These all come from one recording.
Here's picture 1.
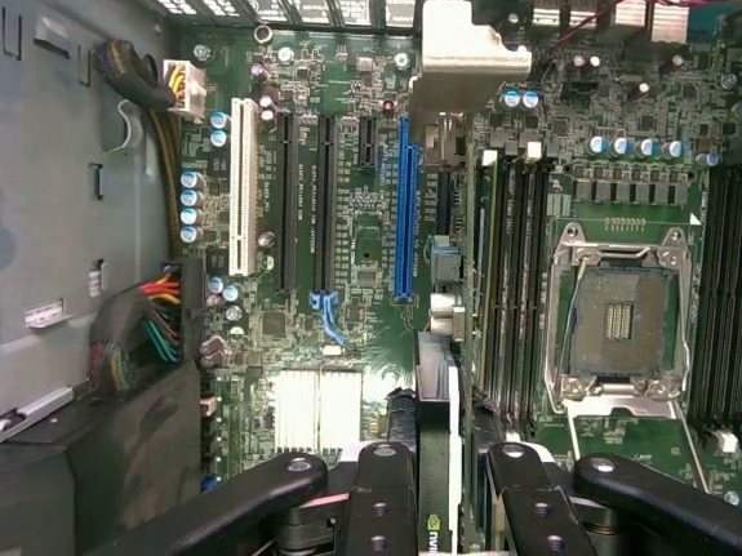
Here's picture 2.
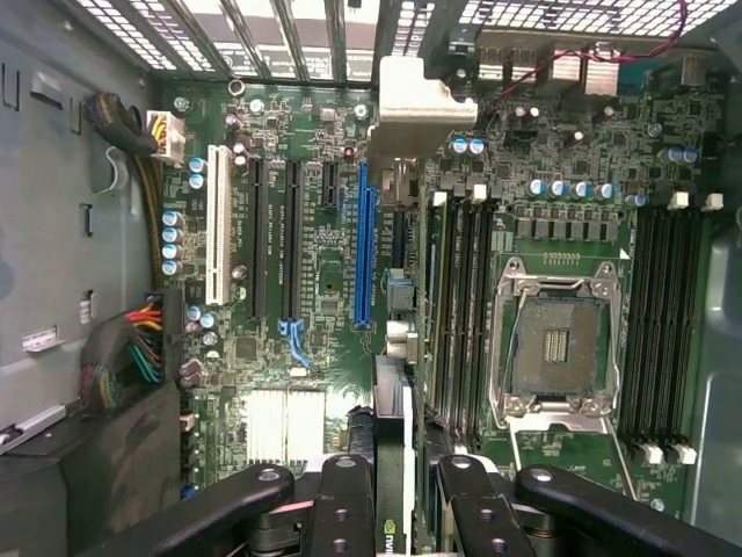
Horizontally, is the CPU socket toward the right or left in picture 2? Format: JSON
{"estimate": "right"}
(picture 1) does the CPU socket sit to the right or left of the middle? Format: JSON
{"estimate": "right"}
